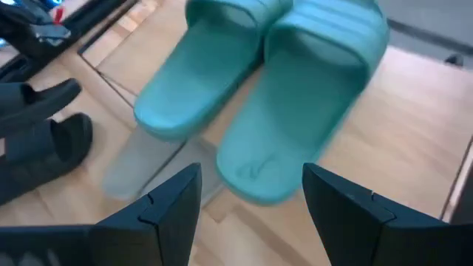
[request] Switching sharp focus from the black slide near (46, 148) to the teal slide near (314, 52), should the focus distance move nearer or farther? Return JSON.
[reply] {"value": "nearer"}
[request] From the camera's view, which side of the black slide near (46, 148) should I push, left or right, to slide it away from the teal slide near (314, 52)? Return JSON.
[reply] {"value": "right"}
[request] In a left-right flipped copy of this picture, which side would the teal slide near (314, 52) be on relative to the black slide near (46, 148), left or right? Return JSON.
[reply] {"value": "left"}
